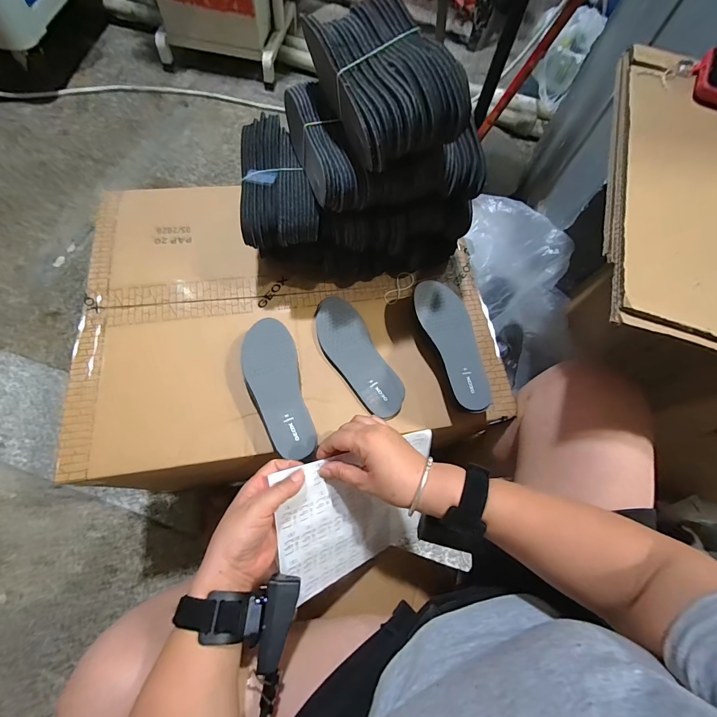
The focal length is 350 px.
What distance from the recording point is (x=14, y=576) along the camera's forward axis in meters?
0.65

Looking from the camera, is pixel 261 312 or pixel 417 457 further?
pixel 261 312

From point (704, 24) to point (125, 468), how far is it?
3.325ft

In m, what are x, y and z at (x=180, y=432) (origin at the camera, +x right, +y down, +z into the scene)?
(-0.234, 0.097, 0.458)

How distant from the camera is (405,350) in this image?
0.52 meters

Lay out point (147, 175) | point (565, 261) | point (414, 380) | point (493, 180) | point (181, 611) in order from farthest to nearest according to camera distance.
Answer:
point (493, 180), point (147, 175), point (565, 261), point (414, 380), point (181, 611)

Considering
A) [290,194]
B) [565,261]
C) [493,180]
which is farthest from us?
[493,180]

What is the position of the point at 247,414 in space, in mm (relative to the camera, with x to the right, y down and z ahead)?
(-151, 76, 471)

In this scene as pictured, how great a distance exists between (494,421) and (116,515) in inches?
29.34

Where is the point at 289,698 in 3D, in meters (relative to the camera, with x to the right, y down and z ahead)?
(-0.063, 0.309, 0.315)

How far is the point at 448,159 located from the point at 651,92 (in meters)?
0.28

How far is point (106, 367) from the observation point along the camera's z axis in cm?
47.4

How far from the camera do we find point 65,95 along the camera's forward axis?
1.19m

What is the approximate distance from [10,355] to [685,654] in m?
1.19

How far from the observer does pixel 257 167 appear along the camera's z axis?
462 millimetres

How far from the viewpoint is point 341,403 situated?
0.48m

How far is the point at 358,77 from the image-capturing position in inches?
13.63

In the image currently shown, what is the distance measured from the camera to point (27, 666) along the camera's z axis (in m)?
0.60

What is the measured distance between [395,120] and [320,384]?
32.4cm

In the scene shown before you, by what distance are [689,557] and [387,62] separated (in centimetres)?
49.2

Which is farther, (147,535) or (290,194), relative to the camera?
(147,535)

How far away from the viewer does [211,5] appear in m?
1.11
